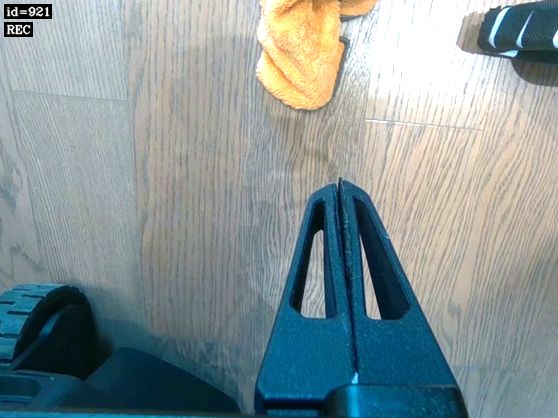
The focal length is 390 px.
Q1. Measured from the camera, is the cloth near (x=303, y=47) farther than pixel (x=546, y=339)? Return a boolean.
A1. False

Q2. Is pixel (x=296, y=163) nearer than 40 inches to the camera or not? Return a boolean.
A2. True

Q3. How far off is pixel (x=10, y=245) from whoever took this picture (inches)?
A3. The depth is 19.6 inches.

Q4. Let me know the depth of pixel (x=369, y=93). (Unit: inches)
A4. 15.3 inches.

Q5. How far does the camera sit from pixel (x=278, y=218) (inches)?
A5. 17.5 inches, roughly.

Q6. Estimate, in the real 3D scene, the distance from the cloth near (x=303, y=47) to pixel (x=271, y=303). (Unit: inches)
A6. Looks like 12.0 inches.

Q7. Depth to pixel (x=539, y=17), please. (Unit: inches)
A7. Depth: 10.7 inches.

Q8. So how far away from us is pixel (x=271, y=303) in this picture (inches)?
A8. The depth is 19.2 inches.

